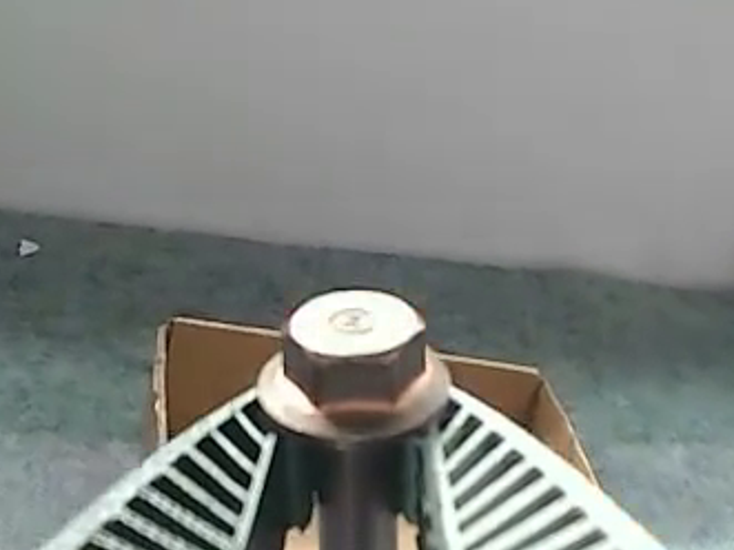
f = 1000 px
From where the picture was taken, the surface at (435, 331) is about 18.7 in away.
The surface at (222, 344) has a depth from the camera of 14.3 in.
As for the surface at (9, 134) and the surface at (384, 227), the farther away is the surface at (384, 227).
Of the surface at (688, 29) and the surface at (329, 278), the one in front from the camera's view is the surface at (329, 278).
